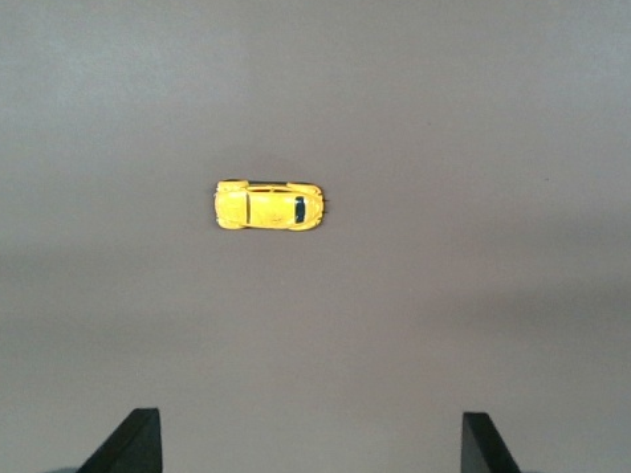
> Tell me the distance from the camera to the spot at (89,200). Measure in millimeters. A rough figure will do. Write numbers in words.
five hundred thirty-nine millimetres
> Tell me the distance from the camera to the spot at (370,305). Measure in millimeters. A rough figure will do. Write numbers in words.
five hundred forty millimetres
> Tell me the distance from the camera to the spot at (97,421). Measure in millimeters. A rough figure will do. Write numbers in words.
five hundred ninety-nine millimetres
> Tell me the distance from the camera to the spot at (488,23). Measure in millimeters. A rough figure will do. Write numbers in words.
four hundred sixty-seven millimetres
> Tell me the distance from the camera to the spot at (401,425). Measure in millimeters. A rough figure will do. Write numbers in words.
five hundred seventy millimetres
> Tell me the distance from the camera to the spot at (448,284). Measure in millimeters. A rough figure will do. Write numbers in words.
five hundred twenty-eight millimetres
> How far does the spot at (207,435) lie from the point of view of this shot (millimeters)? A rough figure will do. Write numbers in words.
five hundred ninety-two millimetres
